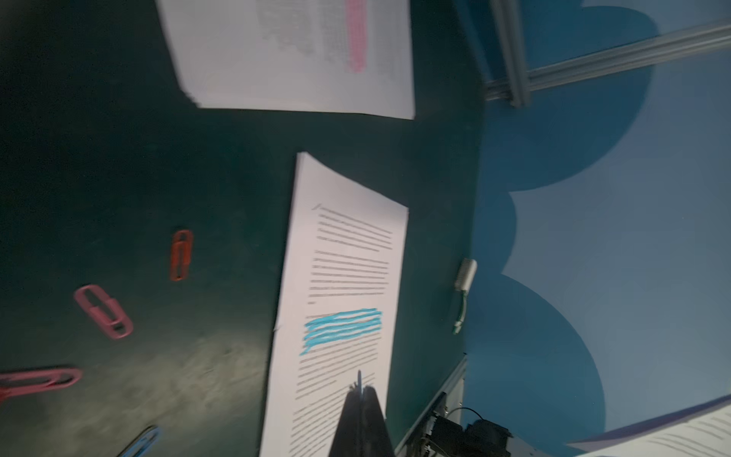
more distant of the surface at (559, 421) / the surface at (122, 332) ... the surface at (559, 421)
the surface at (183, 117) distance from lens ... 0.142 m
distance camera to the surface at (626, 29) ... 0.501 m
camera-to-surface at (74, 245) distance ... 0.115 m
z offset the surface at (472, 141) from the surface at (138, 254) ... 0.475 m
